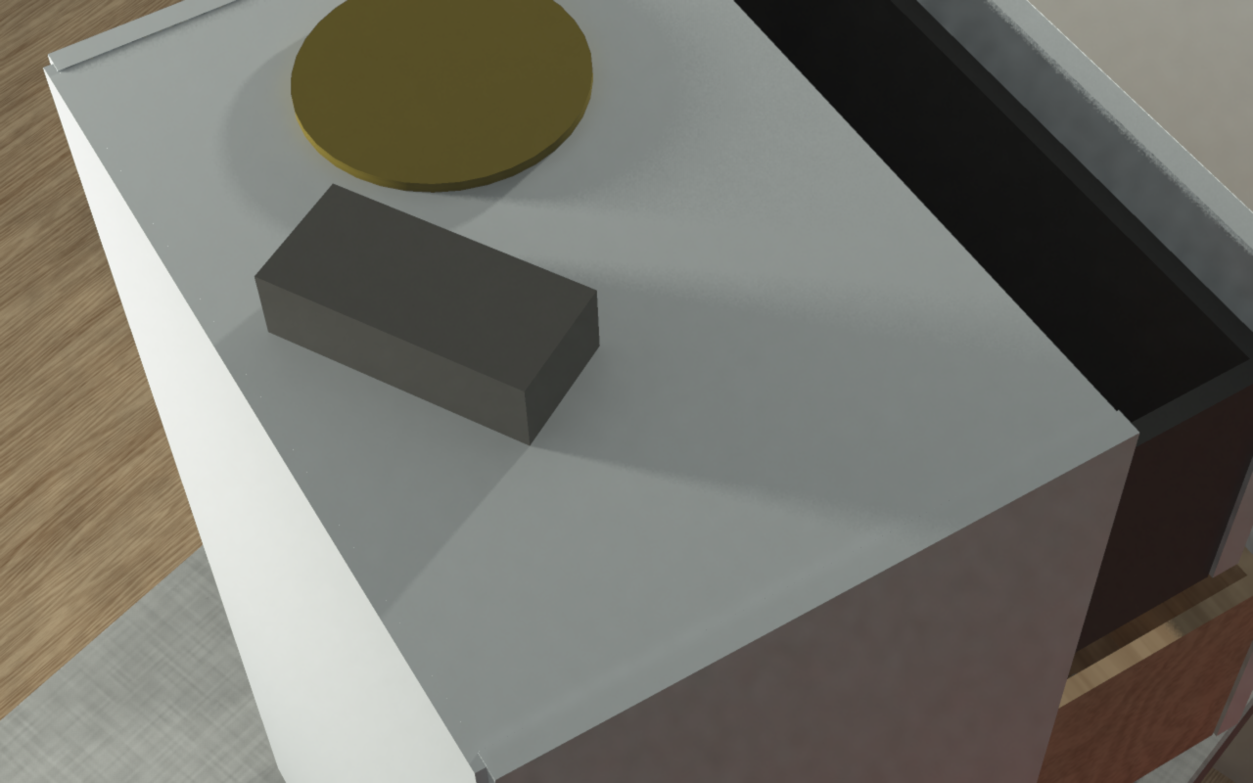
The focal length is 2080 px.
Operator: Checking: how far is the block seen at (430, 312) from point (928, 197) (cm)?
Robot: 27.6 cm
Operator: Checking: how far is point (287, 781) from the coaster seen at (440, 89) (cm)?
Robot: 51.3 cm
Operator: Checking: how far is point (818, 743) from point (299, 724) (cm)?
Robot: 33.0 cm
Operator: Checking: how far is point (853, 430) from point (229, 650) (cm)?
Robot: 62.4 cm
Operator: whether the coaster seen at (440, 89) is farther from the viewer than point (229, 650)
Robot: no
